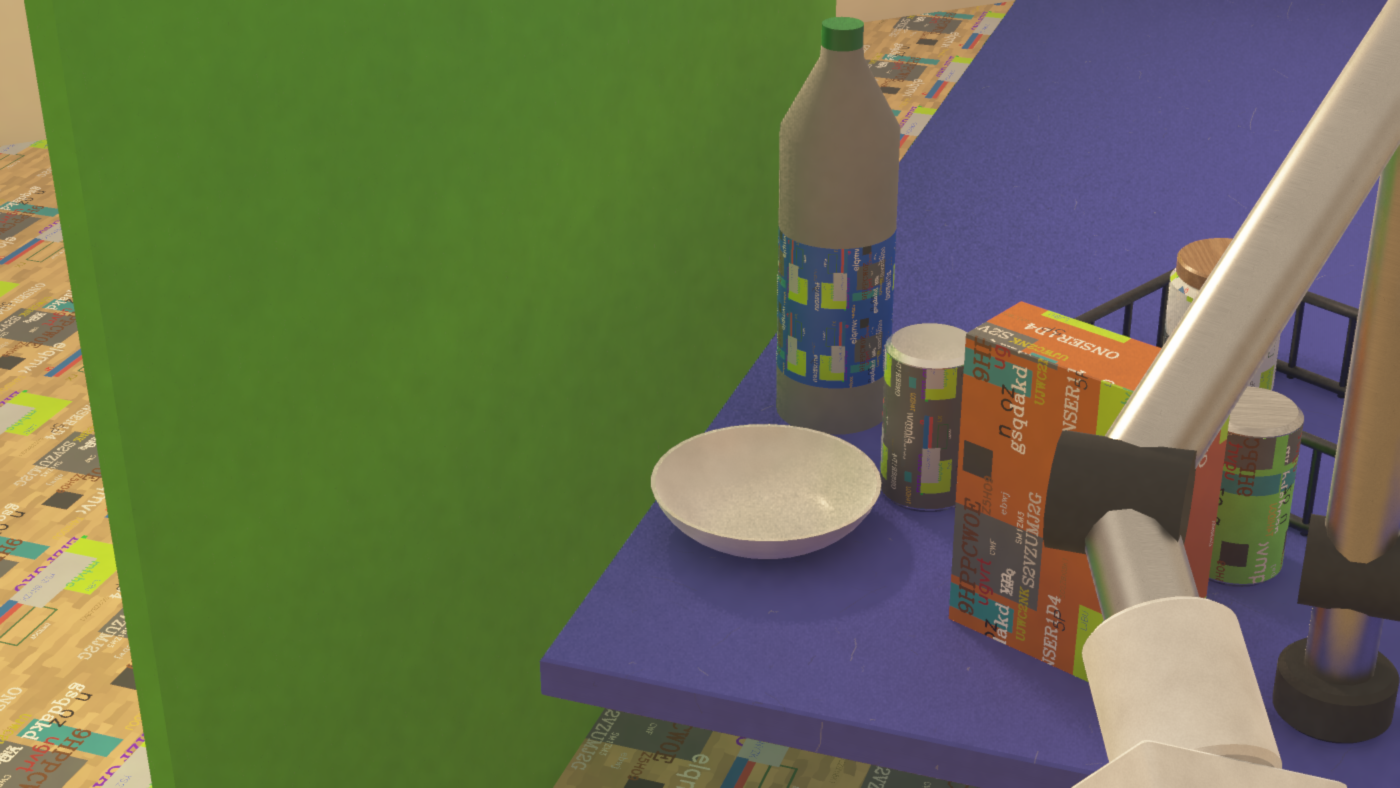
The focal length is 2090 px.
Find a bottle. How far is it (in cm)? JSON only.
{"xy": [836, 240], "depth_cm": 151.7}
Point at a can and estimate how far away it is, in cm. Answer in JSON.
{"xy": [922, 416], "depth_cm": 145.2}
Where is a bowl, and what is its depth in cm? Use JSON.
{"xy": [765, 489], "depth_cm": 151.2}
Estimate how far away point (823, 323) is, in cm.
155.0
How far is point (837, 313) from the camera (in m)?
1.544
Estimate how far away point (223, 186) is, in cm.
143.2
